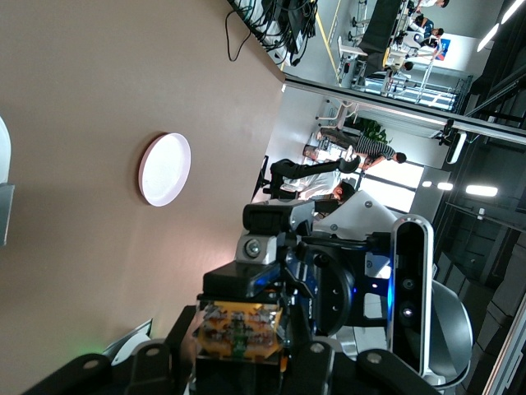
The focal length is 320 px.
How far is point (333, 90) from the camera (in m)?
1.403
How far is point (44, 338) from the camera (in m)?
0.617
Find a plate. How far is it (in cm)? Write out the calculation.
Pixel: (165, 164)
Opposite edges: (155, 206), (173, 133)
Size in the image = sqrt((173 - 155)**2 + (206 - 133)**2) = 75 px
Real size ~ 18.6 cm
Depth = focal length * real size / size in the image = 320 * 18.6 / 75 = 79.4 cm
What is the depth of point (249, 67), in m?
1.069
